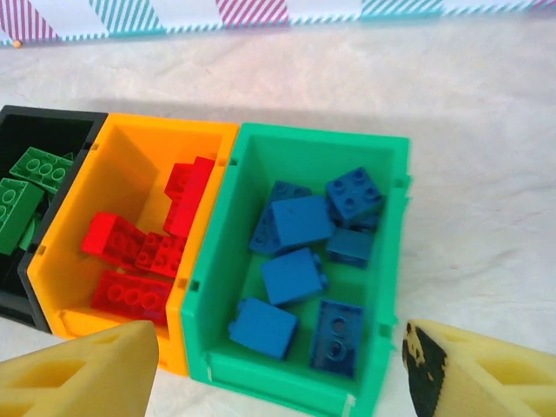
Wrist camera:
farther from camera (the point at (524, 356) vs the green bin located at (321, 140)):
green bin located at (321, 140)
the point at (29, 352) or the point at (329, 347) in front:
point at (329, 347)
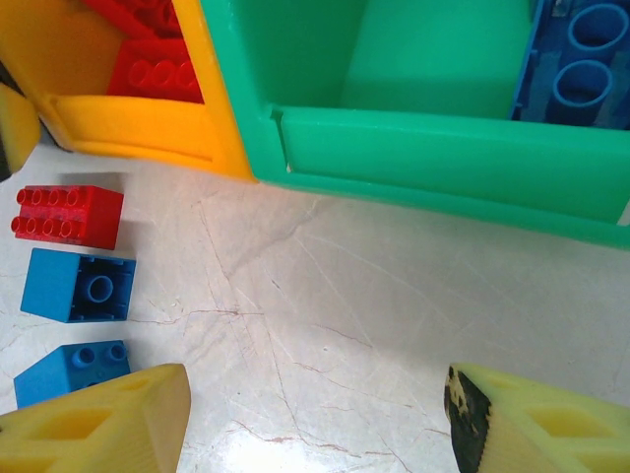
farther from camera (the red brick located at (68, 216) vs the green bin located at (433, 148)):
red brick
the point at (225, 451) or the point at (315, 175) in front:
point at (315, 175)
